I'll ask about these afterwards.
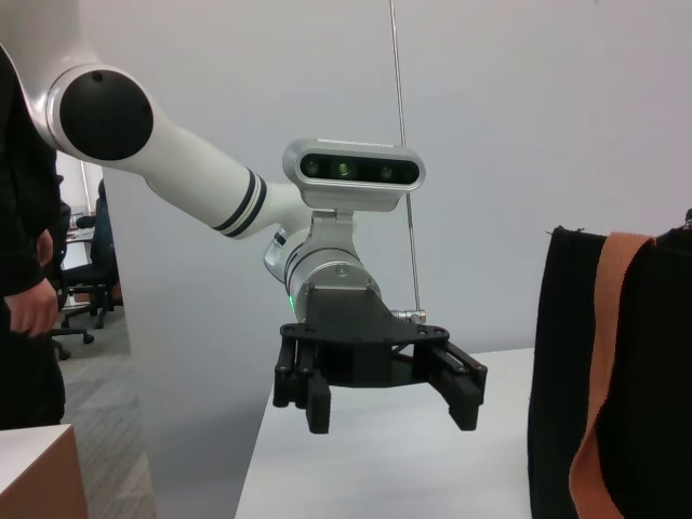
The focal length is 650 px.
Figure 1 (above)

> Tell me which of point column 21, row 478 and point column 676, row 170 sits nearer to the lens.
Point column 676, row 170
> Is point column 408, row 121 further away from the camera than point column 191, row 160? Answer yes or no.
Yes
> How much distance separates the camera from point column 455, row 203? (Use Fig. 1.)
838 millimeters
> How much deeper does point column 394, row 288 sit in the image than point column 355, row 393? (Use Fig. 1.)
114 millimeters
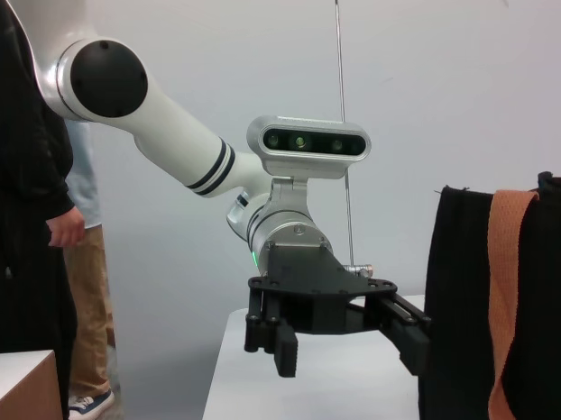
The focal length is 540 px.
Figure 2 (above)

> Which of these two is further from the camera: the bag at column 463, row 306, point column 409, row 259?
Point column 409, row 259
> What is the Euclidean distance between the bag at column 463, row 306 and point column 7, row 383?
972 millimeters
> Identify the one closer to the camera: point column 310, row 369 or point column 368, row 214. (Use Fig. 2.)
Point column 310, row 369
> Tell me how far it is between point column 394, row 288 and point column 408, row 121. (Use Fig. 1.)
213 millimeters
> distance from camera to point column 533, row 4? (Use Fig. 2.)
799 millimeters
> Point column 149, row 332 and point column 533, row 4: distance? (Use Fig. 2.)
759 millimeters
